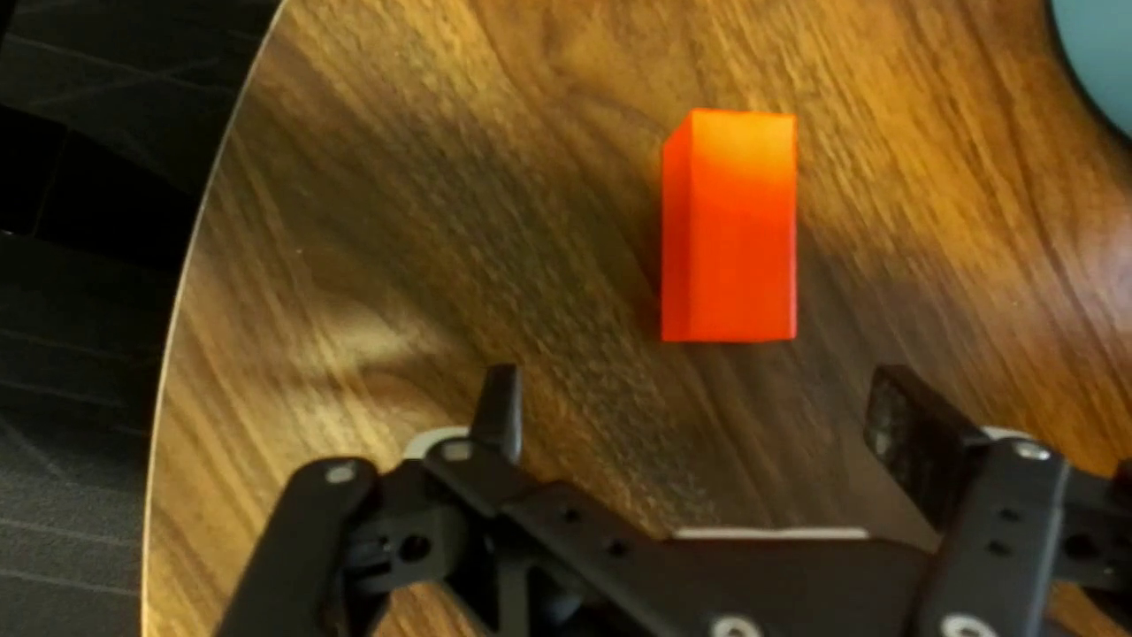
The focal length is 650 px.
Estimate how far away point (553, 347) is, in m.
0.190
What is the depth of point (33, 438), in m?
1.084
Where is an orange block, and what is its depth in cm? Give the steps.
Position in the image: (740, 230)
Opposite edges: (728, 342), (729, 111)
Size in the image = √((729 − 728)² + (342 − 111)²) = 231 px
Physical size ≈ 6.0 cm
Distance = focal length × physical size ÷ size in the image = 650 × 6.0 ÷ 231 = 16.9 cm
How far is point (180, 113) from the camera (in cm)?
110.5
